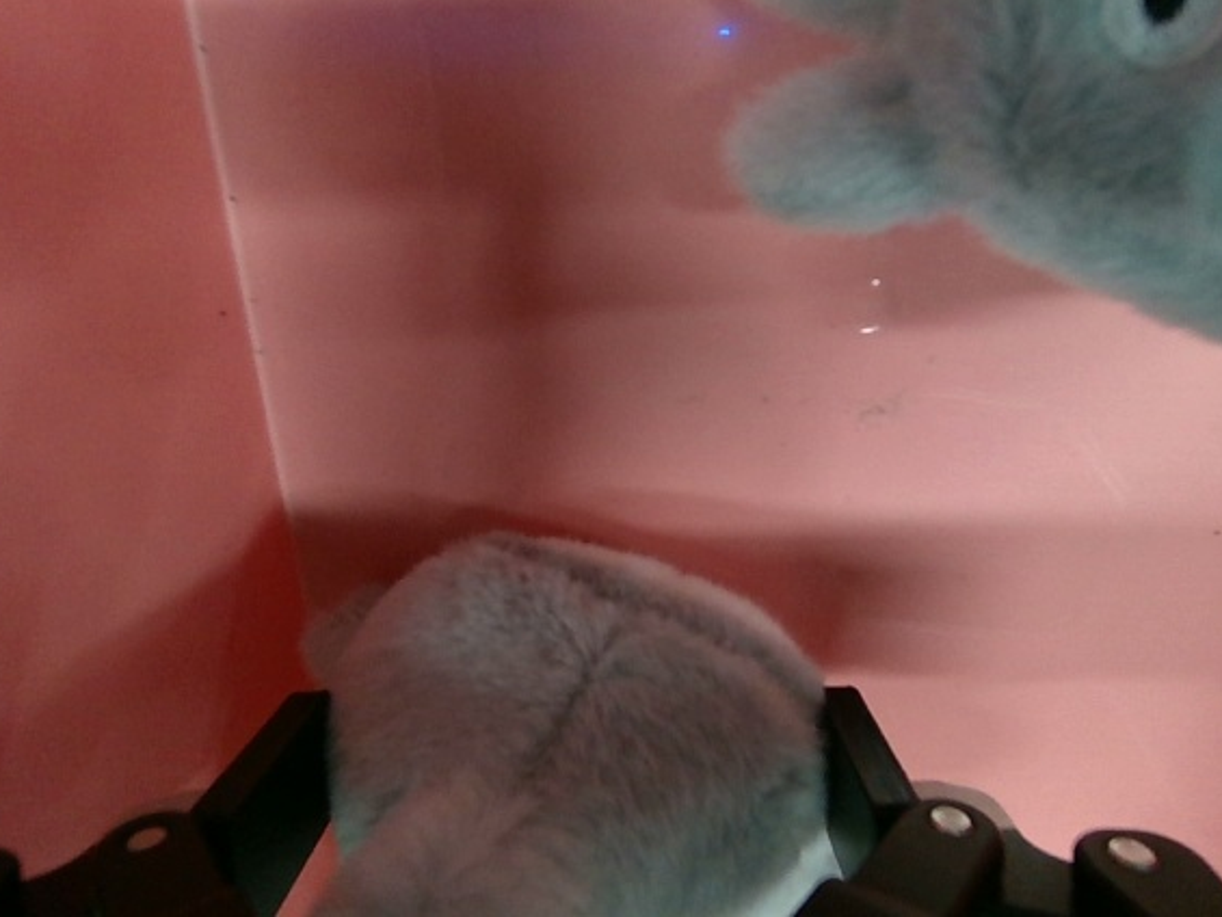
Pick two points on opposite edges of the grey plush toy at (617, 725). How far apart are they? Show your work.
Physical size ≈ 7.6 cm
Edges: (334, 725), (816, 725)
Size in the image = 816 - 334 = 482 px
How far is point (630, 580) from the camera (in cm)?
13.7
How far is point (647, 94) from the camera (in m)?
0.126
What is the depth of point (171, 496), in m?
0.138
